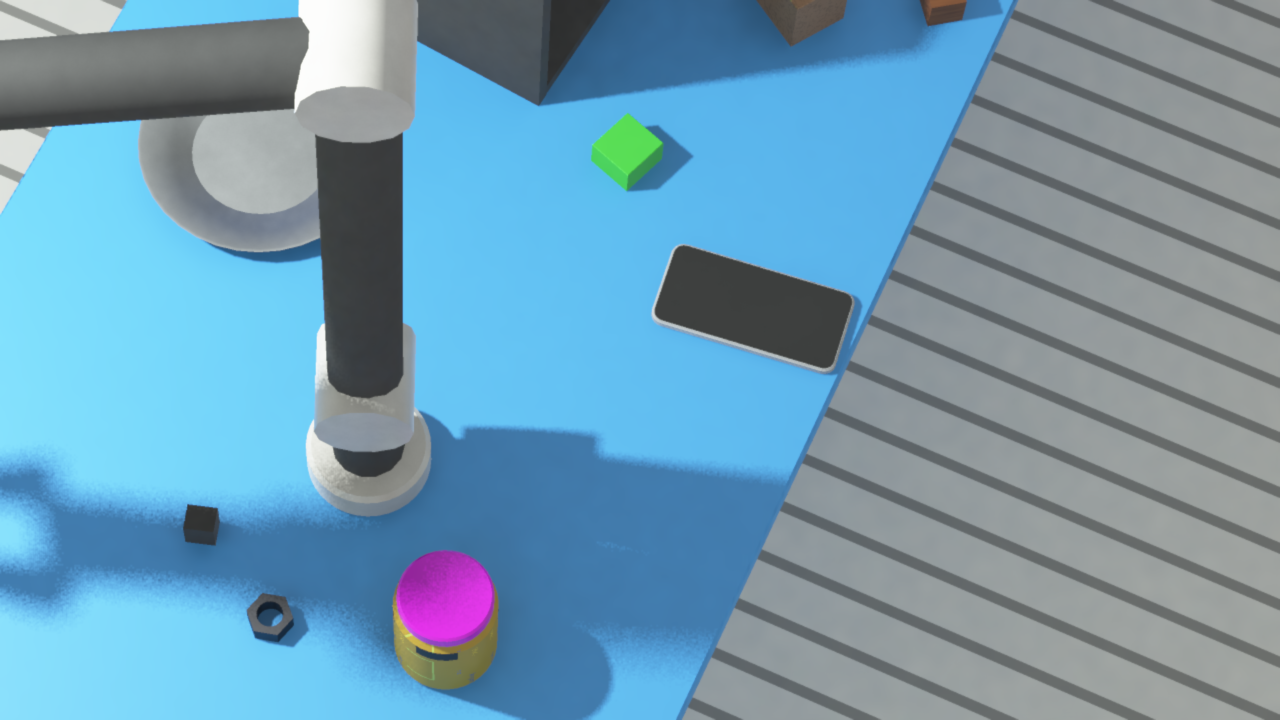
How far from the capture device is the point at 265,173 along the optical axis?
9.698ft

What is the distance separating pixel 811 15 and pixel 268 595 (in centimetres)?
67.6

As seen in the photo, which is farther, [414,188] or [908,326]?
[908,326]

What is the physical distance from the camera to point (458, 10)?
2932mm

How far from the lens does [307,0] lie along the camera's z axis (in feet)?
7.406

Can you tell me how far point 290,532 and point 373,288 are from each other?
0.383 metres

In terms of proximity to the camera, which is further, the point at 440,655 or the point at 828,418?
the point at 828,418

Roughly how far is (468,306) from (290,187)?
0.594 ft

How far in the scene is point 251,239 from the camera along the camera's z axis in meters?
2.916

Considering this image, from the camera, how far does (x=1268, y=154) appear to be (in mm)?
3915

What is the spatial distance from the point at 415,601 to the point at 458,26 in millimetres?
526

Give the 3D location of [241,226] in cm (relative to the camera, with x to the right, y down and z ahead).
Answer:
(-32.6, -10.9, 292.7)

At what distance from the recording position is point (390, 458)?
2.796 meters

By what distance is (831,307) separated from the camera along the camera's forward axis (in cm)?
292.5

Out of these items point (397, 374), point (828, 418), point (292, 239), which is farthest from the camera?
point (828, 418)

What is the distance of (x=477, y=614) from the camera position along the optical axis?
106.09 inches

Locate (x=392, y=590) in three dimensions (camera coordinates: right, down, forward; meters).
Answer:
(-0.194, 0.181, 2.813)
